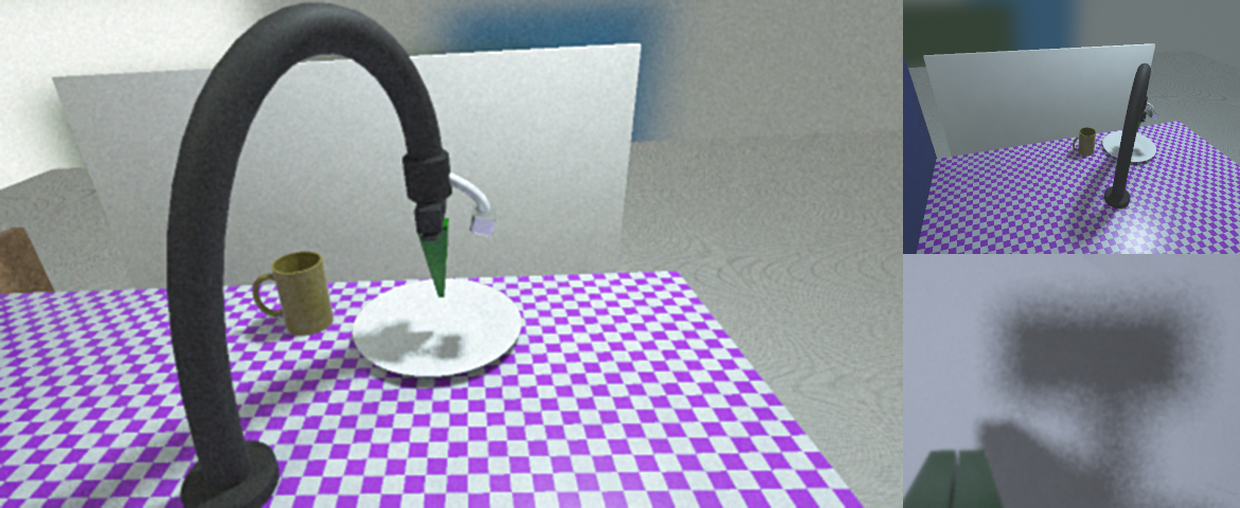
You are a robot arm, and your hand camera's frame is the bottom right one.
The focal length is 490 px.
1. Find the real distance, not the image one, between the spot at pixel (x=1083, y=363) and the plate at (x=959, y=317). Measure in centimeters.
4.6 cm
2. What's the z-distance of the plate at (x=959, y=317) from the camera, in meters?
0.162 m
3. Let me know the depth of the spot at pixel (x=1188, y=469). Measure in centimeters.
18.7 cm
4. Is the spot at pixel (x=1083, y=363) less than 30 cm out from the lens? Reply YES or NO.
YES
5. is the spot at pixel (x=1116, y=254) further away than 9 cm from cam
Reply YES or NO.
YES
